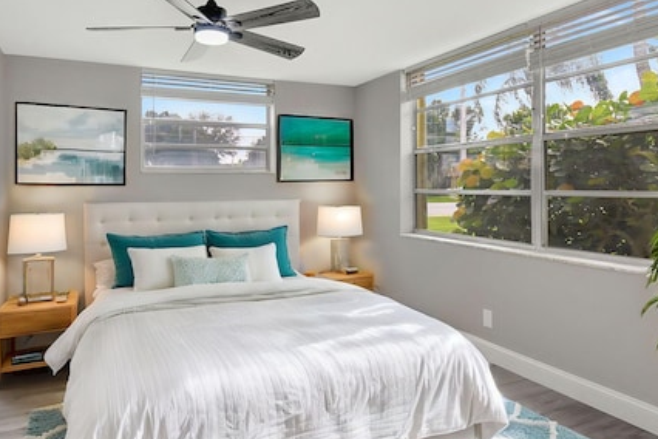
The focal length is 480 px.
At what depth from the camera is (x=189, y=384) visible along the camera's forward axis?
75.6 inches

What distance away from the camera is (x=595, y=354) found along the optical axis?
3124 mm

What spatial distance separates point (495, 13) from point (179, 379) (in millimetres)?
2939

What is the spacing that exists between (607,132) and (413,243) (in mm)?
1884

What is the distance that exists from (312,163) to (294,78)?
88 cm

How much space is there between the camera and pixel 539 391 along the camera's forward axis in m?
3.35

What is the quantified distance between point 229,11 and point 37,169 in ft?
7.15

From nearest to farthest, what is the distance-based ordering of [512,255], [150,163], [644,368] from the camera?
1. [644,368]
2. [512,255]
3. [150,163]

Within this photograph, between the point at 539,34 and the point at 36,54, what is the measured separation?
12.8 ft

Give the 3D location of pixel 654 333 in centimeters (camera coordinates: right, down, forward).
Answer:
(180, 63, 283)

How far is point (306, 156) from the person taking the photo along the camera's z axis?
16.4ft

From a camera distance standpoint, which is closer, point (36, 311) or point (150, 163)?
point (36, 311)

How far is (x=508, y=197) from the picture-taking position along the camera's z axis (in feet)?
12.5

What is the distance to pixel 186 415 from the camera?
72.1 inches

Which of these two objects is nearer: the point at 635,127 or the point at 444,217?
the point at 635,127

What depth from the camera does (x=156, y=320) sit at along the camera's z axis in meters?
2.66

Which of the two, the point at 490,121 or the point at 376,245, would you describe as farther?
the point at 376,245

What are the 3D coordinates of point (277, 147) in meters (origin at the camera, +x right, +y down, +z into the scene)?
(-0.54, -0.74, 4.87)

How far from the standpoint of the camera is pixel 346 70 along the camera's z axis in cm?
456

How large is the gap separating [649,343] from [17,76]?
4837mm

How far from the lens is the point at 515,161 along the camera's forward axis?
373 cm

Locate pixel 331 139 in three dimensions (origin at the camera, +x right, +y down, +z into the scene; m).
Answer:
(0.01, -0.86, 5.14)

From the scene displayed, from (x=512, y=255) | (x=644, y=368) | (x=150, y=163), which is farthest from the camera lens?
(x=150, y=163)
